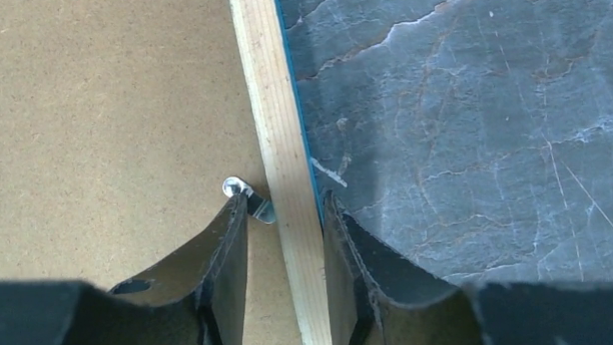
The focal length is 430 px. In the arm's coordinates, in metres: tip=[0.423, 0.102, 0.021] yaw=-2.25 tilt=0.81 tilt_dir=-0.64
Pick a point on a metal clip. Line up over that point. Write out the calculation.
Metal clip: pixel (260, 207)
Spot straight below the gripper: (288, 199)
Gap right in the picture ≈ -0.010 m
Gap up in the picture ≈ -0.003 m
Picture right, in the arm's axes = (cos(yaw), sin(yaw)) = (cos(-2.25), sin(-2.25)) = (-0.628, -0.778)
Picture up, in the arm's axes = (-sin(yaw), cos(yaw)) = (0.778, -0.628)
Move = gap right * picture right + gap up * picture up = -0.010 * (-0.628, -0.778) + (-0.003) * (0.778, -0.628) = (0.004, 0.010) m
New position = tip + move = (0.423, 0.102) + (0.004, 0.010) = (0.427, 0.112) m
Length of the move = sqrt(0.004^2 + 0.010^2) = 0.011 m
Lined up before moving (within 0.02 m)? 0.011 < 0.02, so yes
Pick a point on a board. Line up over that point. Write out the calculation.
Board: pixel (39, 82)
Spot straight below the gripper: (288, 199)
Gap right in the picture ≈ -0.091 m
Gap up in the picture ≈ 0.042 m
Picture right, in the arm's axes = (cos(yaw), sin(yaw)) = (cos(-2.25), sin(-2.25)) = (-0.628, -0.778)
Picture up, in the arm's axes = (-sin(yaw), cos(yaw)) = (0.778, -0.628)
Move = gap right * picture right + gap up * picture up = -0.091 * (-0.628, -0.778) + 0.042 * (0.778, -0.628) = (0.090, 0.044) m
New position = tip + move = (0.423, 0.102) + (0.090, 0.044) = (0.513, 0.146) m
Length of the move = sqrt(0.090^2 + 0.044^2) = 0.100 m
Lined up before moving (within 0.02 m)? 0.100 >= 0.02, so no
